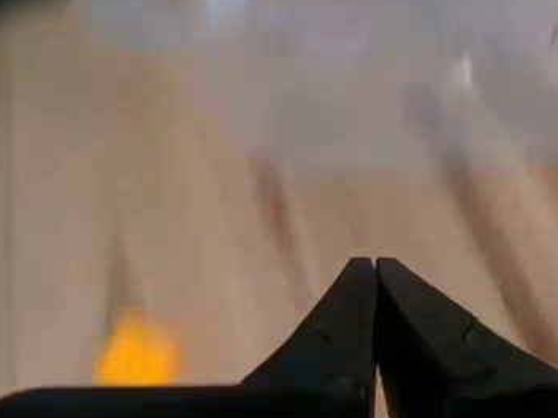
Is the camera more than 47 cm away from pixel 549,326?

No

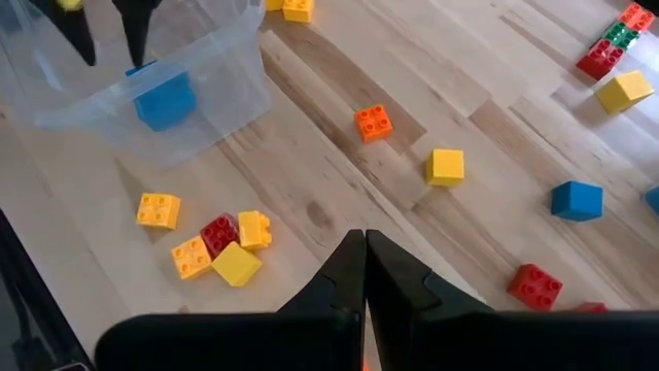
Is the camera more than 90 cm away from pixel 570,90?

No

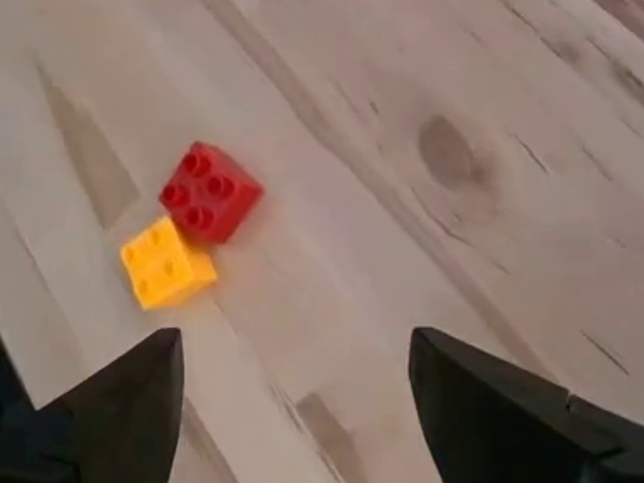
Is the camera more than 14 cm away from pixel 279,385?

Yes

